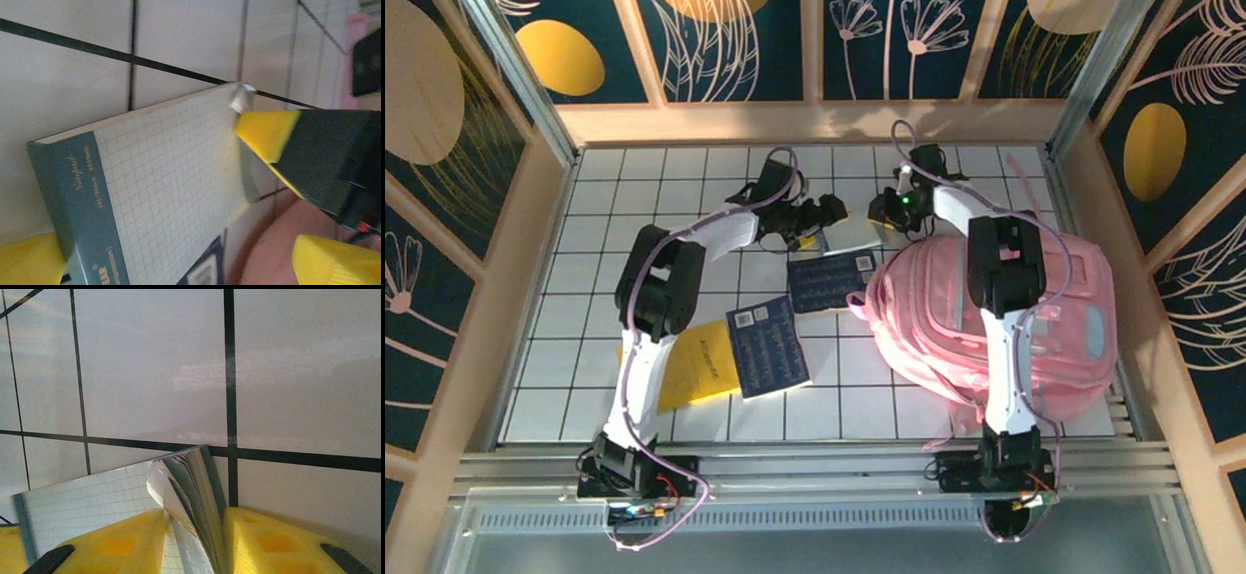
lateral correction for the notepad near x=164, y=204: Left: 0.007 m.
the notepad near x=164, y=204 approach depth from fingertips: 0.031 m.
